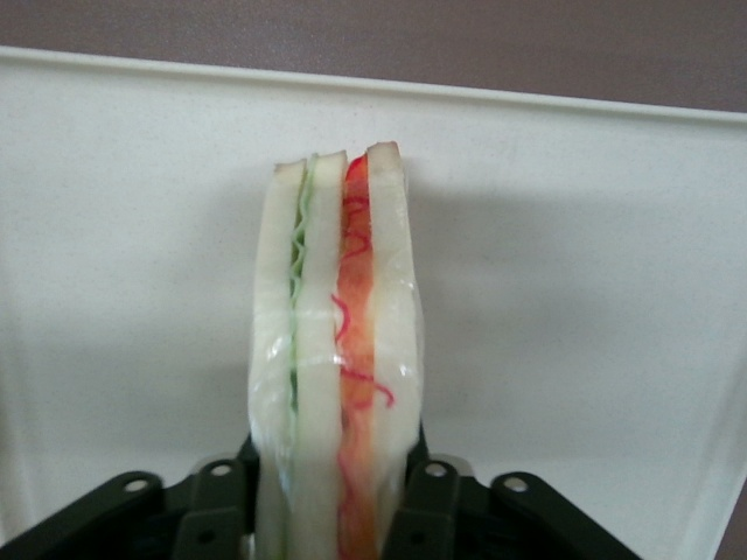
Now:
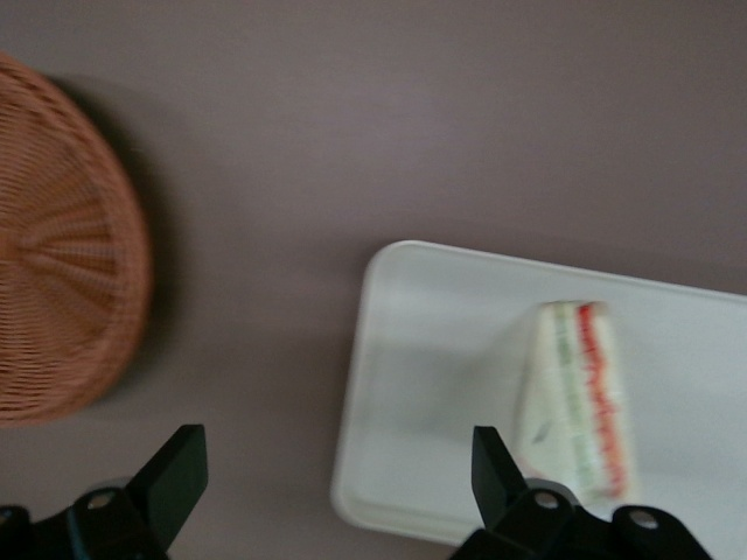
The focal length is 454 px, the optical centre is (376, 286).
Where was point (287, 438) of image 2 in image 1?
out of view
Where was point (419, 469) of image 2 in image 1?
hidden
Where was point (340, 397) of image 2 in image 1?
out of view
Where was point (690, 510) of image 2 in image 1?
[590, 495]
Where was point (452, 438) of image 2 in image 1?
[185, 439]
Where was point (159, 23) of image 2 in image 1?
out of view
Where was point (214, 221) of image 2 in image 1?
out of view
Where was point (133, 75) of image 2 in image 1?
out of view
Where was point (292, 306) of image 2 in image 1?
out of view
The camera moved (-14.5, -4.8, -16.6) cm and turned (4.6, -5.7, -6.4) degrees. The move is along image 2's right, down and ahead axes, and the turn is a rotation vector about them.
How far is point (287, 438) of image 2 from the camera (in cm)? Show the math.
Match in image 1: out of view, so can't triangulate
Estimated depth: about 40.1 cm
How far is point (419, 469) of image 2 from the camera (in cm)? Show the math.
Match in image 1: hidden, so can't triangulate
Estimated depth: about 39.7 cm
